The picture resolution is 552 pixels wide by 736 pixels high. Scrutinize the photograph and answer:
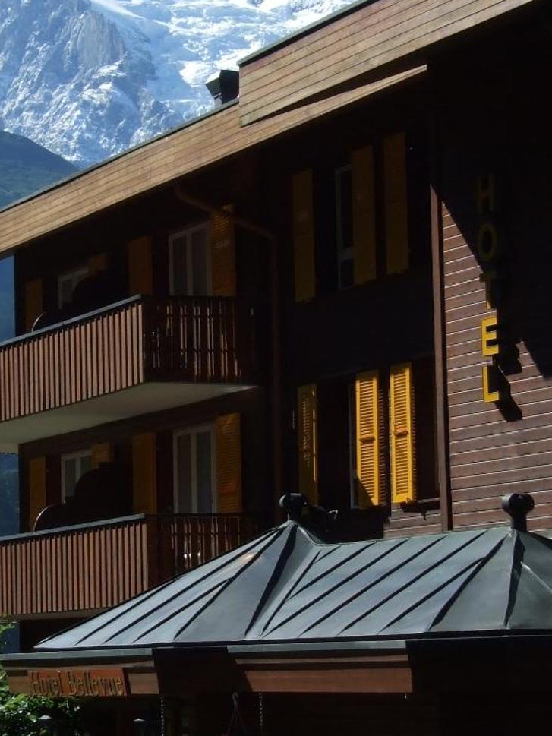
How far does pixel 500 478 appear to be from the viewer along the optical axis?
793 inches

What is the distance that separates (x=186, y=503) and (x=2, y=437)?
5.73m

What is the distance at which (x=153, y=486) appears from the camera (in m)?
29.3

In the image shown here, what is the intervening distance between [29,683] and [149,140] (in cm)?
877

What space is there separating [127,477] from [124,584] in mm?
3982

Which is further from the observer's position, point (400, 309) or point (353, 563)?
point (400, 309)

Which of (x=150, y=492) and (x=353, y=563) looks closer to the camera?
(x=353, y=563)

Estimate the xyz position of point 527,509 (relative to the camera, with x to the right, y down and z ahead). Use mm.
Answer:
(1961, 1102, 17557)

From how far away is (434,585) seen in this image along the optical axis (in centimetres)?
1707

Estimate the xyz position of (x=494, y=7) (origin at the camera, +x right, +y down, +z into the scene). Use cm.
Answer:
(180, -296, 1851)

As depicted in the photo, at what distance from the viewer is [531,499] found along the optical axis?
17557mm

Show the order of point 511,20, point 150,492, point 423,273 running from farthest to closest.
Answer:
point 150,492
point 423,273
point 511,20

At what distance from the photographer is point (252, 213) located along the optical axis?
2670 centimetres

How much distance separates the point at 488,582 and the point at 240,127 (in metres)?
9.27

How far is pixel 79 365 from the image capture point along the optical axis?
2814 cm

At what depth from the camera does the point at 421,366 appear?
23.3 meters

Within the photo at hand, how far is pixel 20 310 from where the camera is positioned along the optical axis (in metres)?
33.7

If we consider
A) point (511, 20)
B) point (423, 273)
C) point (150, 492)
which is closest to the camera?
point (511, 20)

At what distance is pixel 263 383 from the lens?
2652cm

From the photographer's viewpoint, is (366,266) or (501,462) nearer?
(501,462)

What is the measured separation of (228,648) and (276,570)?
1.74 m

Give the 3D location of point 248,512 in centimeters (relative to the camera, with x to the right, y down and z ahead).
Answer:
(-32, 168, 2626)

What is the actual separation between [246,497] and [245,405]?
1.14m
